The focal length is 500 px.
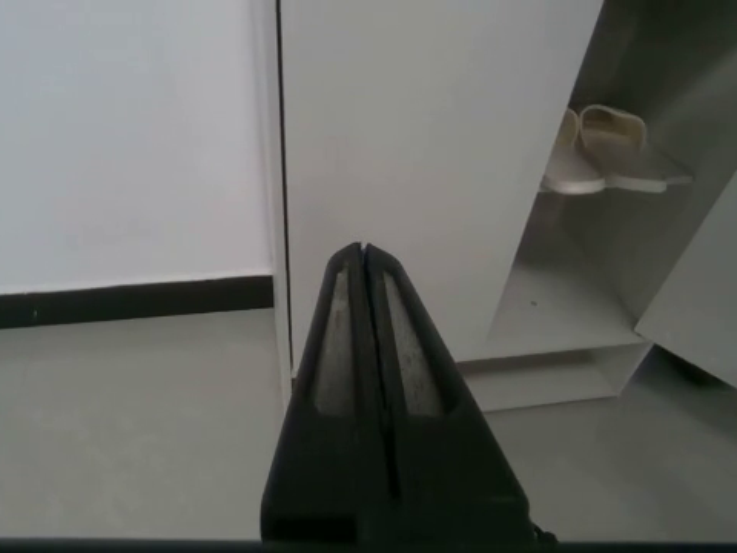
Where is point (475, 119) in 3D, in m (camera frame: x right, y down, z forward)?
(0.099, -0.149, 0.487)

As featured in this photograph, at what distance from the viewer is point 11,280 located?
842 millimetres

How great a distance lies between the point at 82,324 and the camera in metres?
0.91

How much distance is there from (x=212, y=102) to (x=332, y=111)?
0.37 meters

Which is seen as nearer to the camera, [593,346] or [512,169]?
[512,169]

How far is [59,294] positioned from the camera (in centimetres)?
87.3

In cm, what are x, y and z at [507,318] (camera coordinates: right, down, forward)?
(21.6, 6.7, 81.3)

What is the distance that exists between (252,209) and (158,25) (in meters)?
0.31

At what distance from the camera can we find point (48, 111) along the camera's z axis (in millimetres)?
682

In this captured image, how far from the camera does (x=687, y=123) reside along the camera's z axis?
0.72 m

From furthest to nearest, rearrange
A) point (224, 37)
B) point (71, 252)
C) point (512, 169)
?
point (71, 252)
point (224, 37)
point (512, 169)

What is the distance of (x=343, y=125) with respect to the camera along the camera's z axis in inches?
17.87

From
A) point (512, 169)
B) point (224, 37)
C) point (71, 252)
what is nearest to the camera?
point (512, 169)

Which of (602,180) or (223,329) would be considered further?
(223,329)

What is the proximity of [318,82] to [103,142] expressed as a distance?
474 mm

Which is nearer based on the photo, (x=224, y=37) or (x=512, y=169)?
(x=512, y=169)

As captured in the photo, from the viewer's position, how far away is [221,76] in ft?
2.32

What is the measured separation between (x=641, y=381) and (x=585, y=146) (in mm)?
489

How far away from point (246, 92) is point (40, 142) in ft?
1.04

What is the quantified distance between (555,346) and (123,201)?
0.72 m

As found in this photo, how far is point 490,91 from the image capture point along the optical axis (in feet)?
1.55

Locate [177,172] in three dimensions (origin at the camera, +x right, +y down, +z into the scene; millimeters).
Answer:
(-308, -167, 785)

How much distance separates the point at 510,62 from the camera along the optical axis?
460mm
